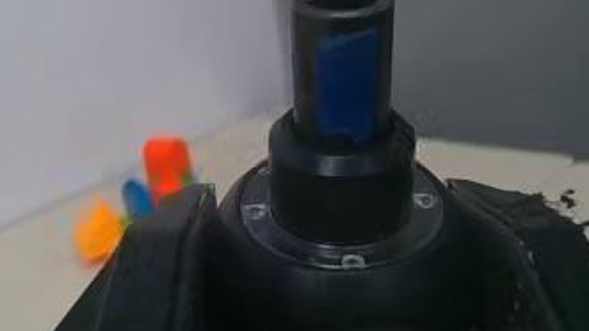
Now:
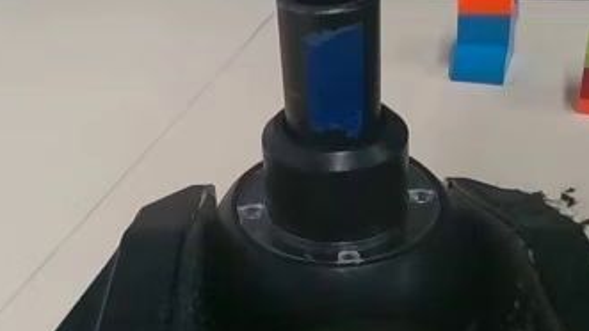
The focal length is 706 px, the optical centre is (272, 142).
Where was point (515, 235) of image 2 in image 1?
on the gripper
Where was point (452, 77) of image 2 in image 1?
out of view
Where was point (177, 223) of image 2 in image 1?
on the gripper
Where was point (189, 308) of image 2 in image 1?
on the gripper
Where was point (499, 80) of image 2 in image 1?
out of view
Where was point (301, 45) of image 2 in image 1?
on the gripper
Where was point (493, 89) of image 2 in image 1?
out of view
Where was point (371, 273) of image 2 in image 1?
on the gripper
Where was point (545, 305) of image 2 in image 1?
on the gripper
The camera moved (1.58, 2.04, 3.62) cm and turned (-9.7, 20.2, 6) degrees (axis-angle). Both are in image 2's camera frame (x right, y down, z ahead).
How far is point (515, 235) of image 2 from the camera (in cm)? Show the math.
Match in image 1: it moves with the camera, so can't triangulate
Depth ~ 7.5 cm
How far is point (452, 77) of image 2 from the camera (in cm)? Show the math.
Match in image 1: out of view, so can't triangulate
Depth ~ 43.1 cm
